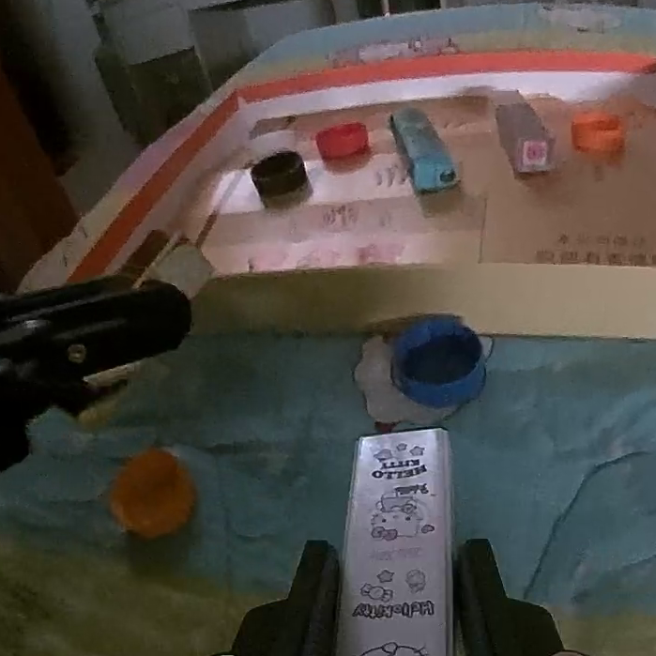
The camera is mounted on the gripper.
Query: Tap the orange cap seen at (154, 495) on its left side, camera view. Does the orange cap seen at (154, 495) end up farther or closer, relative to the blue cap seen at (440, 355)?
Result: Closer
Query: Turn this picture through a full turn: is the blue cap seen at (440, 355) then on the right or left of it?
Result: Right
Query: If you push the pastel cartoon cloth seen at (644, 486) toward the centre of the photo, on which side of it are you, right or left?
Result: Right
